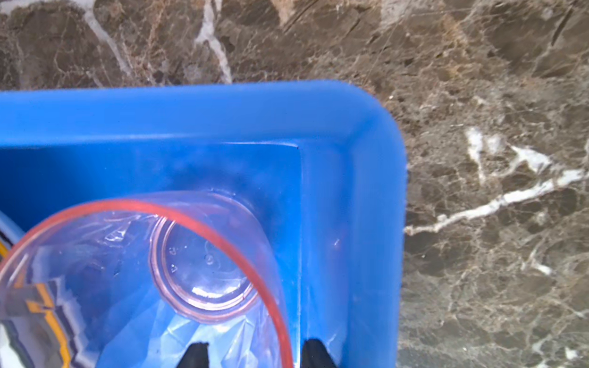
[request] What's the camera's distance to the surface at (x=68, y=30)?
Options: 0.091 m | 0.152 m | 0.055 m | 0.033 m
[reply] 0.152 m
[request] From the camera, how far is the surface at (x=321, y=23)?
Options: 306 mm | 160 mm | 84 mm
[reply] 160 mm
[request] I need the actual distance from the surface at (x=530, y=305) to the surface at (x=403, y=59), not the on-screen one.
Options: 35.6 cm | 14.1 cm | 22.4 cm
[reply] 14.1 cm
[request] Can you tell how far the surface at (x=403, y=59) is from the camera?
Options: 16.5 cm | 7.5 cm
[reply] 16.5 cm
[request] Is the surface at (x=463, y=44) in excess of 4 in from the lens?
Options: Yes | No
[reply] Yes
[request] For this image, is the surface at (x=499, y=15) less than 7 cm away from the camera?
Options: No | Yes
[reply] No
